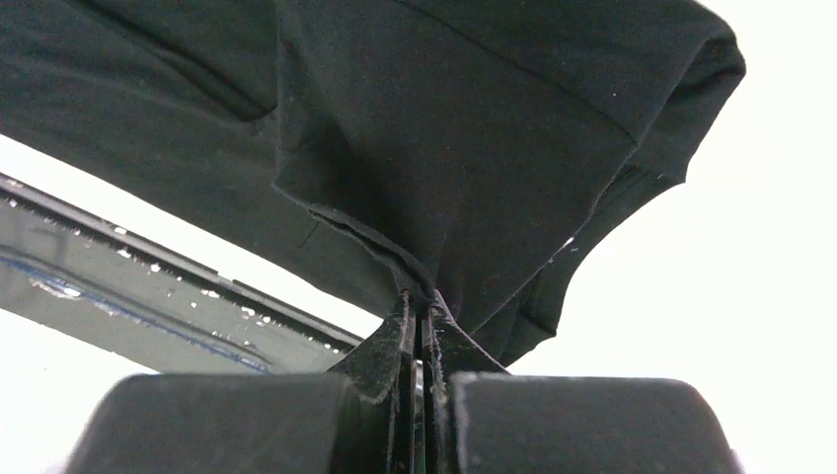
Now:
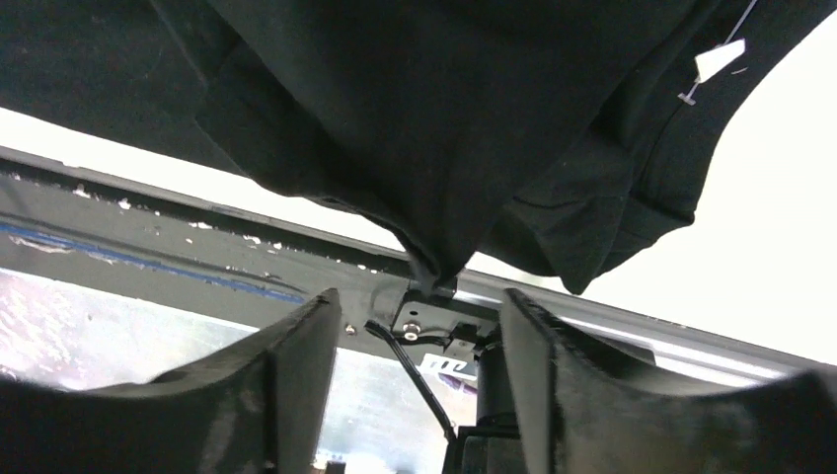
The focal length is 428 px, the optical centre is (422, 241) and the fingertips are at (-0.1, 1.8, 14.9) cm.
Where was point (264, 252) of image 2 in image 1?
[252, 323]
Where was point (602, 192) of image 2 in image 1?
[505, 306]
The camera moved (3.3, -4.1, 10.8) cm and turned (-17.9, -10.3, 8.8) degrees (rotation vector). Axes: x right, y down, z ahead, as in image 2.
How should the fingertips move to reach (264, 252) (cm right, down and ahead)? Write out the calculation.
In image 1: (252, 323)
Lens distortion: small
Without the rotation = (252, 323) rotated by (17.9, 10.3, -8.8) degrees = (342, 205)
Shift in x = 342 - 264 = 78 px
Pixels from centre = 342 - 422 = -80 px
Depth = (focal length · move right - pixels from centre · move ahead) / shift = (428 · 3.3 - (-80) · 10.8) / 78 = (1412.4 - (-864)) / 78 = 2276.4 / 78 = 29.2 cm
Right of the camera = (x - centre x) · depth / focal length = (264 - 422) · 29.2 / 428 = -10.8 cm
Down from the camera = (y - centre y) · depth / focal length = (252 - 241) · 29.2 / 428 = 0.8 cm
Offset = (right, down, depth) - fingertips = (-10.8, 0.8, 29.2) - (-0.1, 1.8, 14.9) = (-10.7, -1.0, 14.3) cm
Is that point where the fingertips would close? no
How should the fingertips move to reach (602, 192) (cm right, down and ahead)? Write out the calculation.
In image 1: (505, 306)
Lens distortion: small
Without the rotation = (505, 306) rotated by (17.9, 10.3, -8.8) degrees = (589, 151)
Shift in y = 151 - 192 = -41 px
Pixels from centre = 151 - 241 = -90 px
Depth = (focal length · move down - pixels from centre · move ahead) / shift = (428 · (-4.1) - (-90) · 10.8) / (-41) = (-1754.8 - (-972)) / (-41) = -782.8 / (-41) = 19.1 cm
Right of the camera = (x - centre x) · depth / focal length = (602 - 422) · 19.1 / 428 = 8.0 cm
Down from the camera = (y - centre y) · depth / focal length = (192 - 241) · 19.1 / 428 = -2.2 cm
Offset = (right, down, depth) - fingertips = (8.0, -2.2, 19.1) - (-0.1, 1.8, 14.9) = (8.1, -4.0, 4.2) cm
Is that point where the fingertips would close? no
